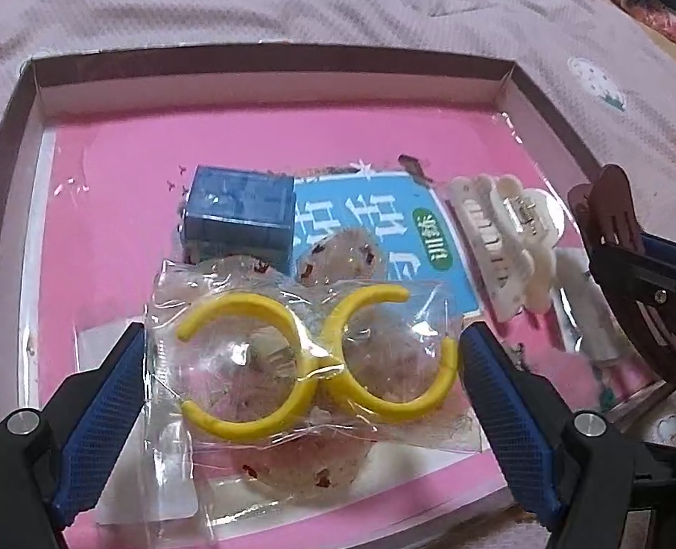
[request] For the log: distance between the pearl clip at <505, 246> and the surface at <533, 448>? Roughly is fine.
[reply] 14 cm.
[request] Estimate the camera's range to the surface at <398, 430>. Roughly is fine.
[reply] 11 cm.
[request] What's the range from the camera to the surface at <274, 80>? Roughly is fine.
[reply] 23 cm.
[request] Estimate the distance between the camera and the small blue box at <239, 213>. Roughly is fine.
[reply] 17 cm.
